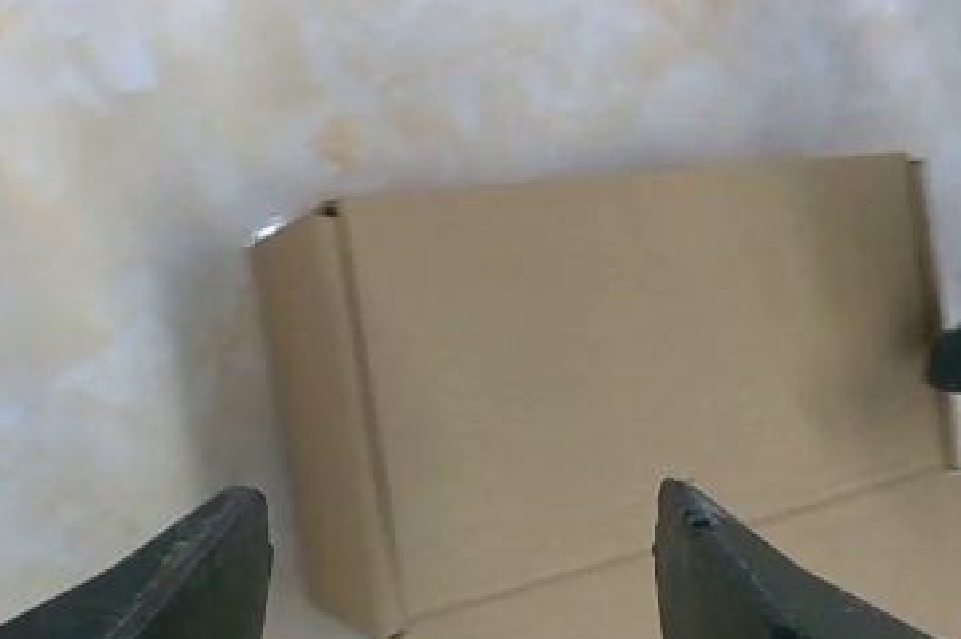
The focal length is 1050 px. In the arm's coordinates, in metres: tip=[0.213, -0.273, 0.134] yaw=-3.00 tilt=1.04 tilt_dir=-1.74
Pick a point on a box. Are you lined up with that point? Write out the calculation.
Box: pixel (500, 361)
Going straight down, the gripper lands at: (232, 496)
Error right in the image ≈ 0.044 m
Error up in the image ≈ 0.030 m
Image right, in the arm's axes = (cos(yaw), sin(yaw)) = (cos(-3.00), sin(-3.00)) = (-0.990, -0.141)
Image up, in the arm's axes = (-sin(yaw), cos(yaw)) = (0.141, -0.990)
Move = error right × image right + error up × image up = 0.044 × (-0.990, -0.141) + 0.030 × (0.141, -0.990) = (-0.039, -0.036) m
Target = tip + move = (0.213, -0.273) + (-0.039, -0.036) = (0.174, -0.309) m
Distance to move = √((-0.039)² + (-0.036)²) = 0.053 m
Lined up (within 0.02 m)? 0.053 ≥ 0.02, so no
